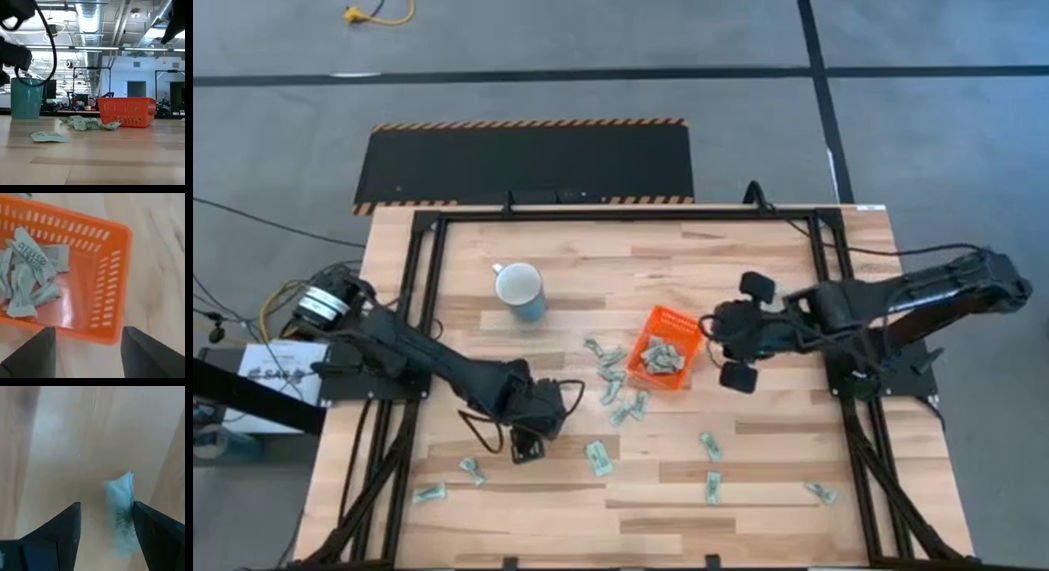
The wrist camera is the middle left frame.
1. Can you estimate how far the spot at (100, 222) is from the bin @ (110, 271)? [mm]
49 millimetres
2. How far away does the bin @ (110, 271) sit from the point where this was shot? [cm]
29.8 centimetres
